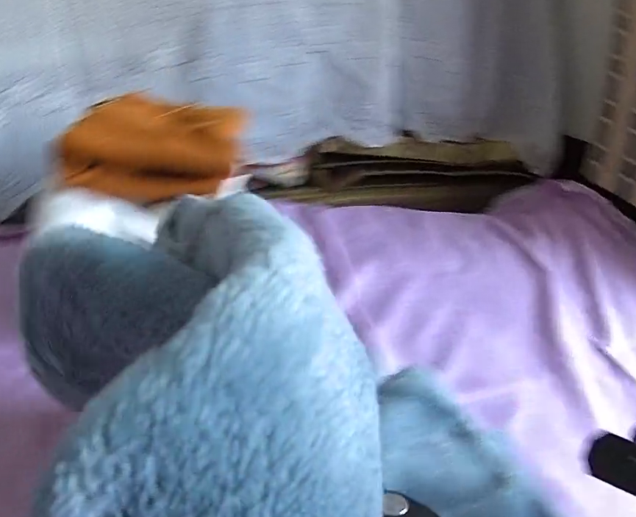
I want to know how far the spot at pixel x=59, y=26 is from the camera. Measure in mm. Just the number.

485

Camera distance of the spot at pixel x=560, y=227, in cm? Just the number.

60.3

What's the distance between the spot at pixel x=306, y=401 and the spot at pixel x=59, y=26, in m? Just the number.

0.641

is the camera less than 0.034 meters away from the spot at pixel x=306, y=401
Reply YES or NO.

NO

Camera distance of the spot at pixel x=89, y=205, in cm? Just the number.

28.9

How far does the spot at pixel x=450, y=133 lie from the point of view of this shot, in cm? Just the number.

74.4

